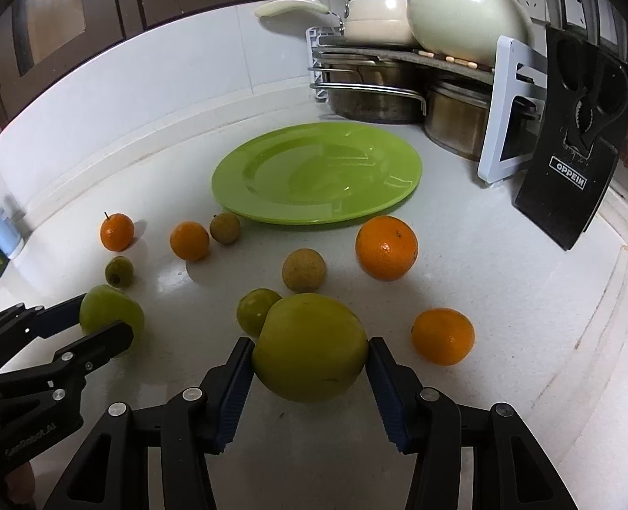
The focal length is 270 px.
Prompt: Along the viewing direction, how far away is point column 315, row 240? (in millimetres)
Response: 210

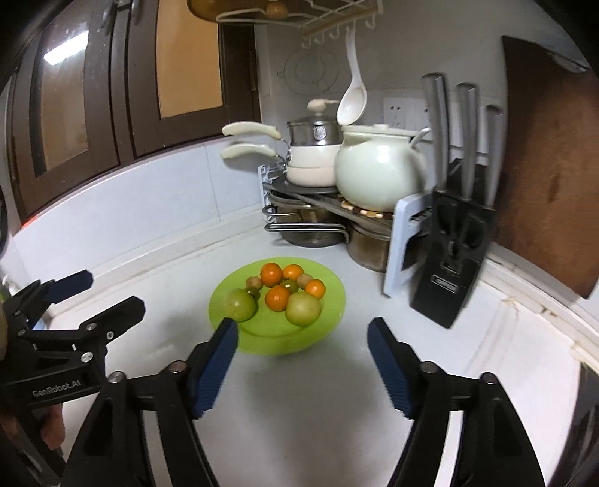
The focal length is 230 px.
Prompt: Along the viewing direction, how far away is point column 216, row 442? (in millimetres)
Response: 182

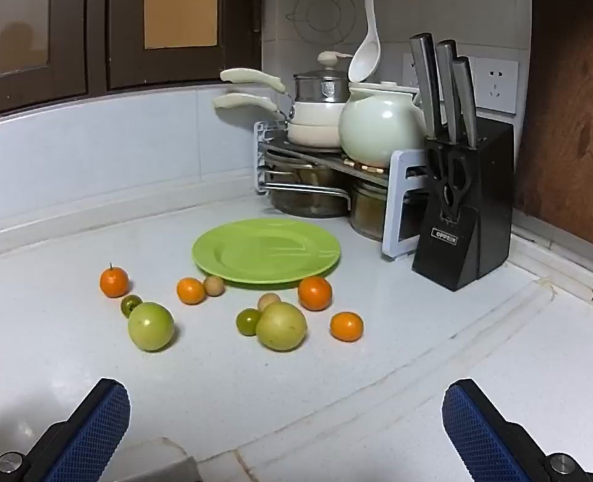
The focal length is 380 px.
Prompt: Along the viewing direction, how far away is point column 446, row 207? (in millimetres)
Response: 481

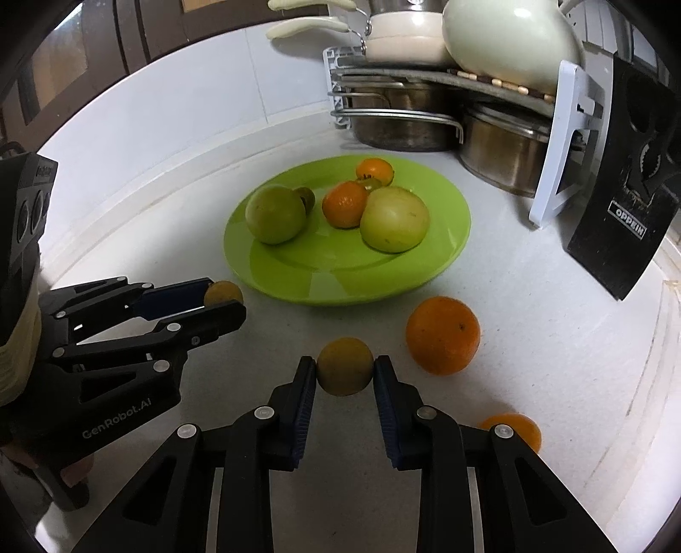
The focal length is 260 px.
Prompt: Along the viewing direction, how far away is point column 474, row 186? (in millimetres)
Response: 261

